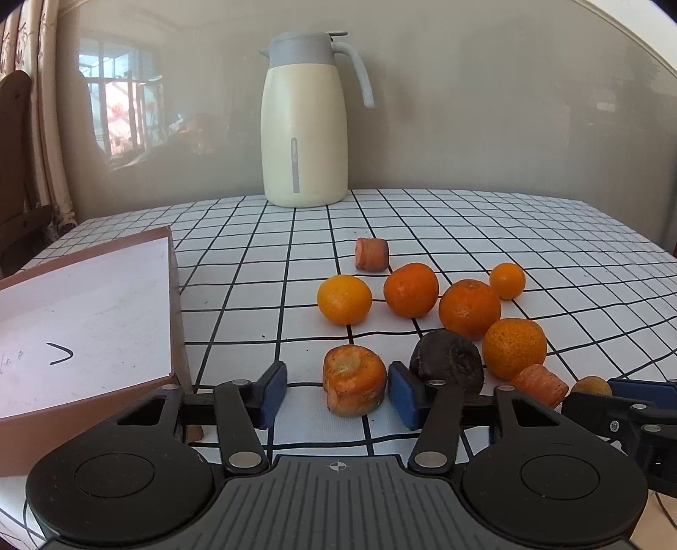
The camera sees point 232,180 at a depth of 54 cm.
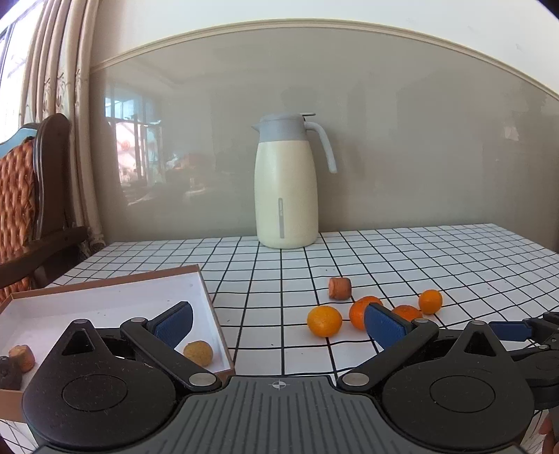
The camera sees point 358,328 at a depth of 26 cm.
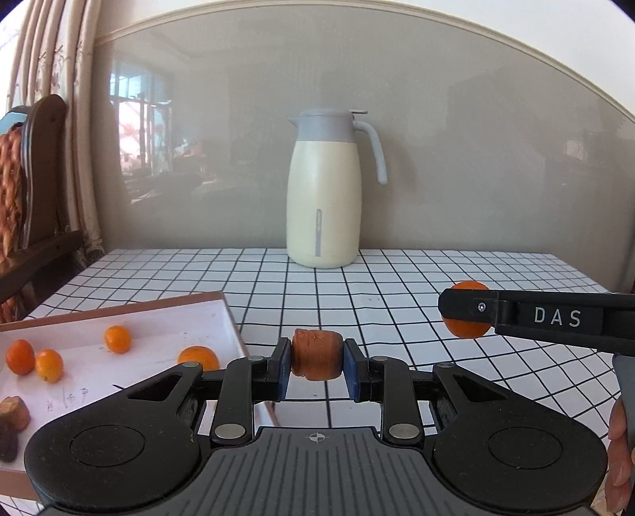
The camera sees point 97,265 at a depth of 49 cm.
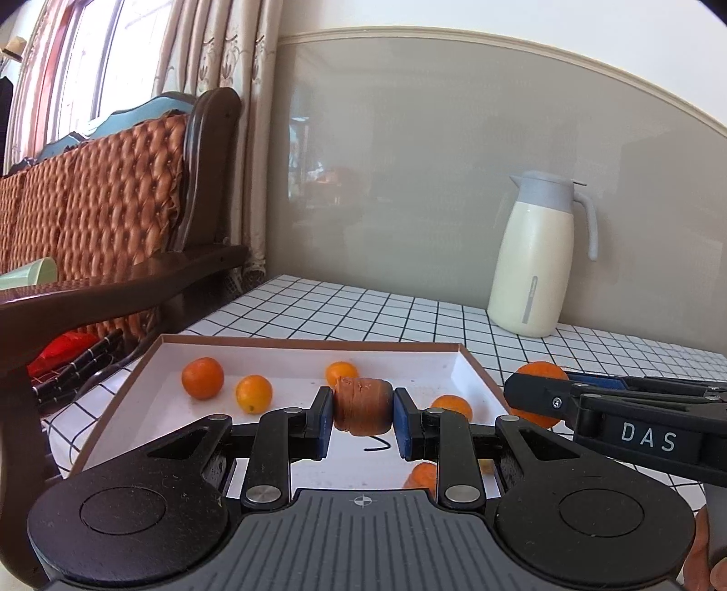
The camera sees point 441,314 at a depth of 58 cm.
